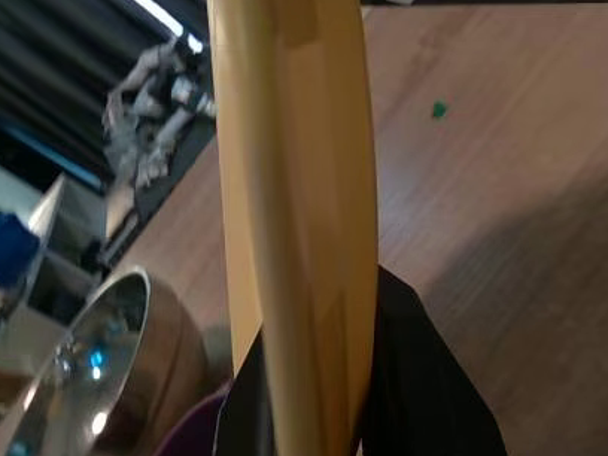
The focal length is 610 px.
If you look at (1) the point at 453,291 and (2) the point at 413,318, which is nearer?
(2) the point at 413,318

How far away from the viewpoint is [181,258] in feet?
1.570

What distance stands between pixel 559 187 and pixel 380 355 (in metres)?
0.172

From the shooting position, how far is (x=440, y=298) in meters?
0.238

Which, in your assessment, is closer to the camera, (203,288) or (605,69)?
(605,69)

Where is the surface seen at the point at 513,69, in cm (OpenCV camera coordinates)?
(9.6, -7.3, 28.1)

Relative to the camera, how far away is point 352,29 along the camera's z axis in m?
0.095

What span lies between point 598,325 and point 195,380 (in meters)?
0.198

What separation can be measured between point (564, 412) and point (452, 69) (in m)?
0.199

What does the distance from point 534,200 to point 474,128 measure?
6.3 cm

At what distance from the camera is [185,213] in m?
0.542

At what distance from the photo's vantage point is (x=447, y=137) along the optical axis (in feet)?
0.958

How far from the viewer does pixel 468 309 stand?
0.224 metres

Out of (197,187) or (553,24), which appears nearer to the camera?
(553,24)

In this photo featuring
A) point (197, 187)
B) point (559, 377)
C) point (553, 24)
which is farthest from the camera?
point (197, 187)

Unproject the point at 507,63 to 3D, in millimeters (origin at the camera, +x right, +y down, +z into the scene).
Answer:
(96, -78, 288)

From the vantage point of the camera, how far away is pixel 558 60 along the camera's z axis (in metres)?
0.261

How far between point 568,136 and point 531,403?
10.4 centimetres

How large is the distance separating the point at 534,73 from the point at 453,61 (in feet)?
0.205

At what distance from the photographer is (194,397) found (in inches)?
12.08

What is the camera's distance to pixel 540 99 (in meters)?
0.256

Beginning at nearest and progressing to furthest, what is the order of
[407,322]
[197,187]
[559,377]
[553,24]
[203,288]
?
1. [407,322]
2. [559,377]
3. [553,24]
4. [203,288]
5. [197,187]

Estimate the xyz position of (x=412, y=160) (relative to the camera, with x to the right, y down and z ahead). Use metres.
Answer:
(0.054, -0.034, 0.305)
